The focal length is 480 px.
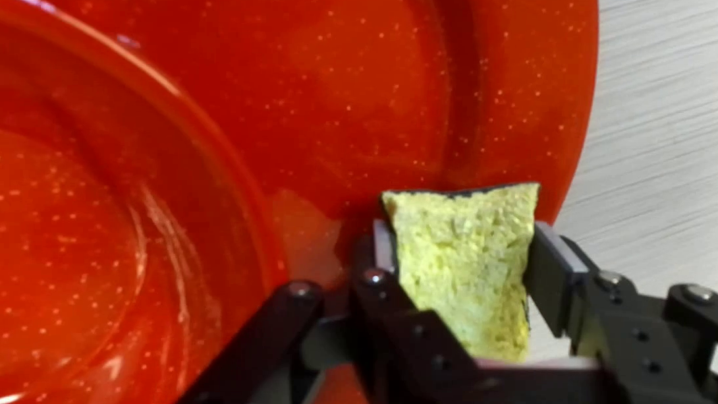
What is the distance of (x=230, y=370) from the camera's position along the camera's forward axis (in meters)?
0.09

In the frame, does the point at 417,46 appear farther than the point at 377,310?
Yes

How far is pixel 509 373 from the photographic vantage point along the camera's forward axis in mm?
95

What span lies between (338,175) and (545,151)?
70 millimetres

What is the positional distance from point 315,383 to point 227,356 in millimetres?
31

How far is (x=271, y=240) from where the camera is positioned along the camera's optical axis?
162 millimetres

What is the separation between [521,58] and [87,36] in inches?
4.92

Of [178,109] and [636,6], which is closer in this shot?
[178,109]

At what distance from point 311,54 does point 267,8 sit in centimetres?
1.8

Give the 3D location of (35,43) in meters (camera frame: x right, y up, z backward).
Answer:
(-0.085, 0.042, -0.129)

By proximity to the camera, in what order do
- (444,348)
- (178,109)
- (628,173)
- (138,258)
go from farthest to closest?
1. (628,173)
2. (138,258)
3. (178,109)
4. (444,348)

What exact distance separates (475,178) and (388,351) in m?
0.08

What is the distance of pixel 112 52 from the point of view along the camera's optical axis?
13.3 centimetres

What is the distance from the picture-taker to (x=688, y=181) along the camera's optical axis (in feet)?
0.69

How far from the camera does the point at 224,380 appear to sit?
0.298 feet

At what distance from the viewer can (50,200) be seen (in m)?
0.15

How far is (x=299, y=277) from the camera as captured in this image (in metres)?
0.17

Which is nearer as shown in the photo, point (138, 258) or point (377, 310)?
point (377, 310)

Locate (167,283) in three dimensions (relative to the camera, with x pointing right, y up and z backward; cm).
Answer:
(-6.6, -2.8, -16.7)

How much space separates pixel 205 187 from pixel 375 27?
0.07 meters

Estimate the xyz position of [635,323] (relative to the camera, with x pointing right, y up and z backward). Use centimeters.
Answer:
(5.8, -2.5, -10.0)

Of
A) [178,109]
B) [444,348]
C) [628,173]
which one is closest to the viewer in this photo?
[444,348]

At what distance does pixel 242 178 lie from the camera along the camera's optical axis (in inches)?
6.04
